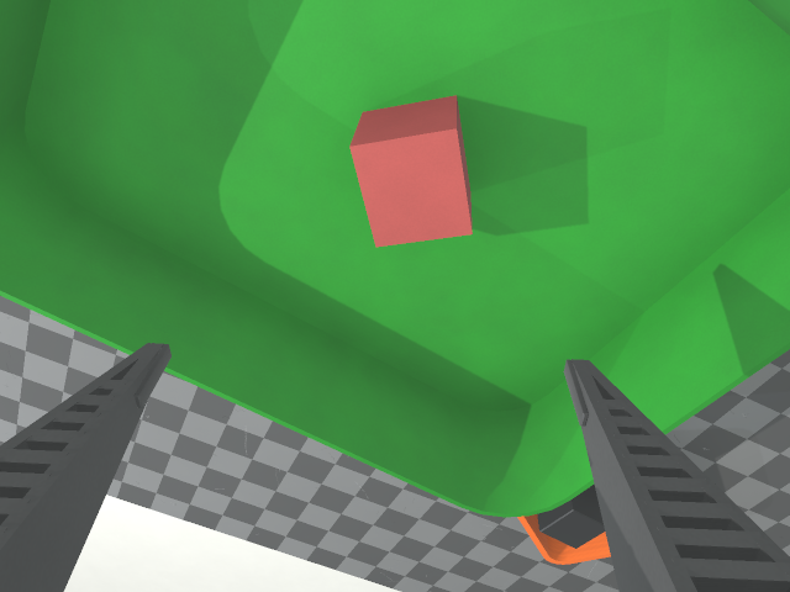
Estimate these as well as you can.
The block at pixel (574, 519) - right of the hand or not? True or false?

true

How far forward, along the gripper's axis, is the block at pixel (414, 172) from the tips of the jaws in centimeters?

9.5 cm

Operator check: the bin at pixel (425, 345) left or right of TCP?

right

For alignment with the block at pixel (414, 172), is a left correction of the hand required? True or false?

false

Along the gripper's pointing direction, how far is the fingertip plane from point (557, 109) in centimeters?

12.9 cm

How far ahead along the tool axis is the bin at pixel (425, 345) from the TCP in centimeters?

13.8 cm

